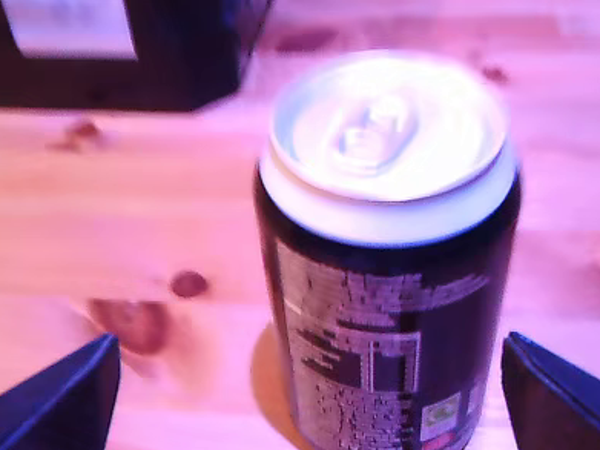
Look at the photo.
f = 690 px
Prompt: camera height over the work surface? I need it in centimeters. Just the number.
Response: 20.3

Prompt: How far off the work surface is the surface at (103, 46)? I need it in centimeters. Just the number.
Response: 4.0

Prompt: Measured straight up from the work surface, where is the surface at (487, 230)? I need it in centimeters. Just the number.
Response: 9.9

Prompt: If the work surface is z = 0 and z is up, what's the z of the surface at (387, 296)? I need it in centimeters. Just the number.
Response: 8.9

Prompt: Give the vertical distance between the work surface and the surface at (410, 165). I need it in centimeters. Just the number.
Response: 11.1

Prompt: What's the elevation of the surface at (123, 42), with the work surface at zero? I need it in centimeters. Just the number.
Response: 4.2

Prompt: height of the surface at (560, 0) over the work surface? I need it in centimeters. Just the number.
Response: 0.0

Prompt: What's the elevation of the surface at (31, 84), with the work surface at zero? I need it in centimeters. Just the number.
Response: 1.7

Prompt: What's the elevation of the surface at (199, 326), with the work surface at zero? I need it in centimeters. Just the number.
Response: 0.0

